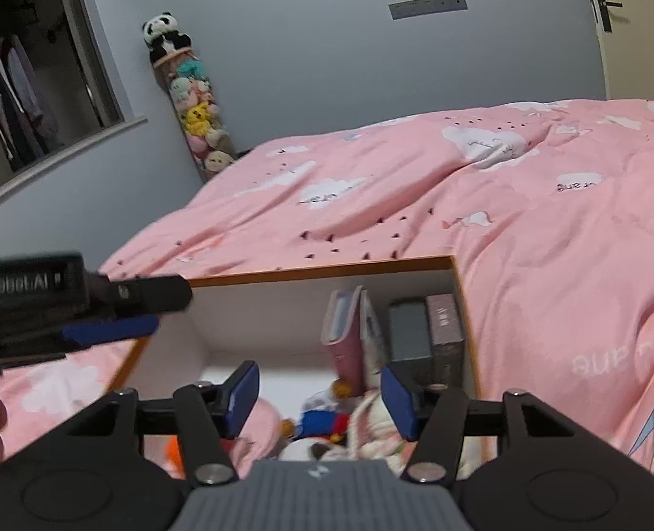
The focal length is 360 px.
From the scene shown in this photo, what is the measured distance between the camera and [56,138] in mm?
1862

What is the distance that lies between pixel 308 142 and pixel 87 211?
1096 mm

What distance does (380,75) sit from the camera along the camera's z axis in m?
1.83

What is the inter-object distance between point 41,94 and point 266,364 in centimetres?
263.3

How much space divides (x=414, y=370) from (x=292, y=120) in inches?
82.60

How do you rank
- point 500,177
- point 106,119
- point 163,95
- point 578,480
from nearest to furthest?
point 578,480
point 500,177
point 106,119
point 163,95

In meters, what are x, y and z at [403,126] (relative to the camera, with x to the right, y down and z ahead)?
(0.185, -0.339, 0.822)

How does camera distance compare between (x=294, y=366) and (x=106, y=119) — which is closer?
(x=294, y=366)

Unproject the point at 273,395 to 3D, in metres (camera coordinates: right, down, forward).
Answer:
(-0.056, 0.137, 0.363)

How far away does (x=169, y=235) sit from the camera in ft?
2.51

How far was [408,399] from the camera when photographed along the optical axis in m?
0.10

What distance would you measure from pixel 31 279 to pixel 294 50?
2.18m

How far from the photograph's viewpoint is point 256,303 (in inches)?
14.53

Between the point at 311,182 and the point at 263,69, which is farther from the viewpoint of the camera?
the point at 263,69

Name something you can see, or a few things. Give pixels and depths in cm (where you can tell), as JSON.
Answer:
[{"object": "pink book", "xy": [345, 340], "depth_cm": 27.6}, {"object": "dark grey box", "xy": [407, 328], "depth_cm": 30.4}, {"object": "pink quilt", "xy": [545, 200]}, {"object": "maroon box", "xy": [446, 335], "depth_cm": 26.8}]

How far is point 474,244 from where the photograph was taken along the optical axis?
15.93 inches

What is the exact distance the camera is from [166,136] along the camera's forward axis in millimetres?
2003

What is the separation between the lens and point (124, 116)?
1.74 metres
